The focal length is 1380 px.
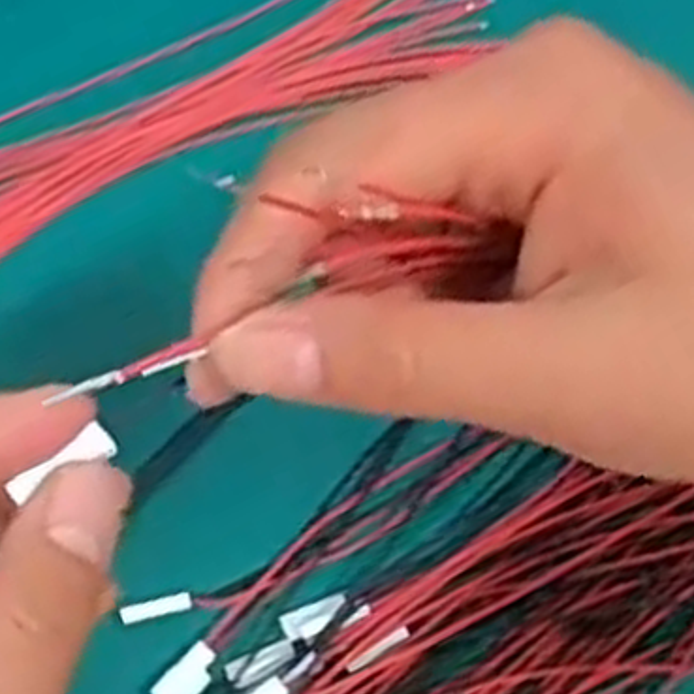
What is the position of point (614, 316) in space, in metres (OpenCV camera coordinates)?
(0.041, -0.005, 0.216)

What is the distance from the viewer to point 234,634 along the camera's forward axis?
37.5cm

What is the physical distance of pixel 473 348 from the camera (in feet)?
0.715

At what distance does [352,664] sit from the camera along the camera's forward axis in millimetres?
369

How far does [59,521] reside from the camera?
223mm

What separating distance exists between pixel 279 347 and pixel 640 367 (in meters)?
0.057

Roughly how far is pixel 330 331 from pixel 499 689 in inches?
6.84

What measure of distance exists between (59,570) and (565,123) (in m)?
0.106

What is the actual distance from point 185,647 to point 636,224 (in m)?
0.206

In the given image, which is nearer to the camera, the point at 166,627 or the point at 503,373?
the point at 503,373

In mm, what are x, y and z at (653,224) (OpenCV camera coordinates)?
(46, -18, 214)

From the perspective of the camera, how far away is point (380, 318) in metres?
0.221

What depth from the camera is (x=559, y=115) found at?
8.51 inches

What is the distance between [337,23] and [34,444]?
25.0 cm

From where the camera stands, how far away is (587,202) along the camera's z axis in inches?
8.52

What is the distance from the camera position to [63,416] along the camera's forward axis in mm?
230

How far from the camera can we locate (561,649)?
37.4 cm

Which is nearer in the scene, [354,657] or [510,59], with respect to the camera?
[510,59]

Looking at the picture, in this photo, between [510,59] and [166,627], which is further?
[166,627]

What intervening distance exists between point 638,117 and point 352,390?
0.061 metres

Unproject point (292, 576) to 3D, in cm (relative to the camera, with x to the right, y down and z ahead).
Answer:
(-1.5, 6.3, 37.9)
